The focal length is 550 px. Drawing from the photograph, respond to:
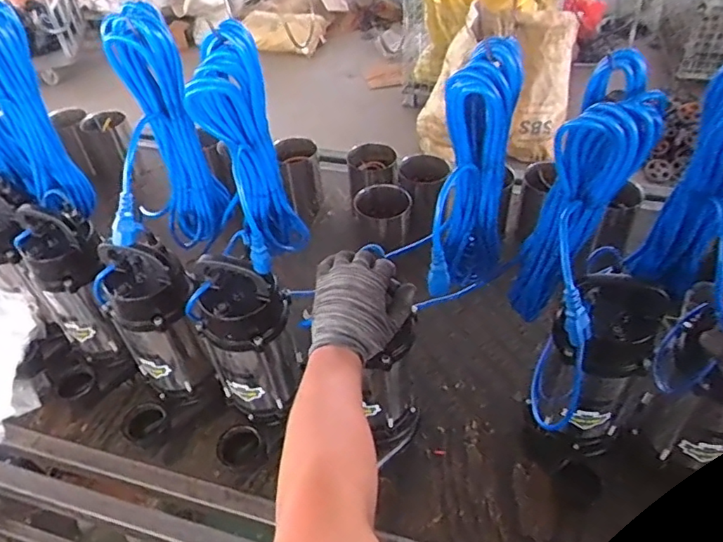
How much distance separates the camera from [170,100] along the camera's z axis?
27.89 inches

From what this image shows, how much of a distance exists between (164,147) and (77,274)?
0.914 feet

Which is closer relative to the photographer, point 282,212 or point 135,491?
point 282,212

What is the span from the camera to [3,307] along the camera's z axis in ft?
3.38

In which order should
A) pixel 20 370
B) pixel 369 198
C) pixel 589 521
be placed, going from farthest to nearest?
pixel 369 198 → pixel 20 370 → pixel 589 521

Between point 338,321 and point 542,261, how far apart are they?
266mm

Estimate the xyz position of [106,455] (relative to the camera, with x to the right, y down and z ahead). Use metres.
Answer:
(-0.456, 0.331, 0.984)

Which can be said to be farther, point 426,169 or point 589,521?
point 426,169

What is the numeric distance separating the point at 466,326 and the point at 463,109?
2.018 feet

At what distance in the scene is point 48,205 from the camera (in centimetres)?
90.0

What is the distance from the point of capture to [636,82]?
1.717 feet

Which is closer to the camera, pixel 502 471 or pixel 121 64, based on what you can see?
pixel 121 64

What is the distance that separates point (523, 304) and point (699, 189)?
26.7 centimetres

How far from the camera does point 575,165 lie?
0.57 metres

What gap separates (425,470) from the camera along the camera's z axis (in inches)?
36.57

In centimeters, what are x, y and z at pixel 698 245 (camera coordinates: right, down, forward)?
(39.1, -3.0, 64.3)

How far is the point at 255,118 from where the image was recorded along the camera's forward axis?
0.70m

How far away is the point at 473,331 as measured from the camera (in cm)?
111.3

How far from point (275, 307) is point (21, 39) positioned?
49.0 centimetres

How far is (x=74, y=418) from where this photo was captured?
3.525 ft

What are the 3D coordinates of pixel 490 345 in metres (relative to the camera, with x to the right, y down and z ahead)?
(0.257, 0.147, 1.101)

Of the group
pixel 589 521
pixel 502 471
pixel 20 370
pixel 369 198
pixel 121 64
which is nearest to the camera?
pixel 121 64

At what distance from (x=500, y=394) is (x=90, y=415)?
2.611ft
